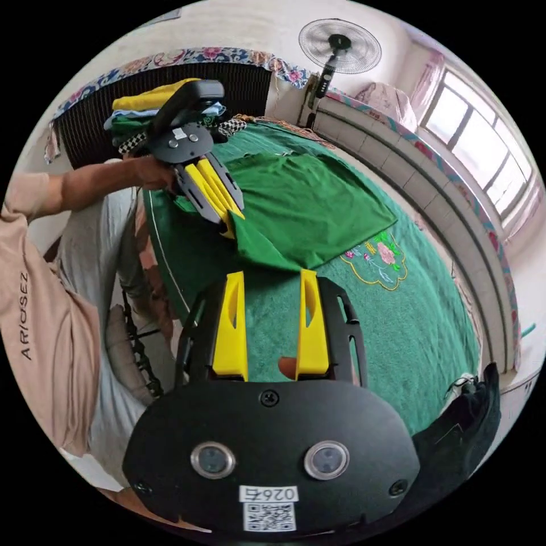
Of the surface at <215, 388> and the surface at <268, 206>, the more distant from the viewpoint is the surface at <268, 206>.
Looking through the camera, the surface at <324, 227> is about 333 mm away.
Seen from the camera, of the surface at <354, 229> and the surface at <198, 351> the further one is the surface at <354, 229>.
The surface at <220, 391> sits 46 mm from the camera.
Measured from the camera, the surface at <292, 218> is 331 mm away.
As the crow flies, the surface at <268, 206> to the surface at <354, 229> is 211 mm.
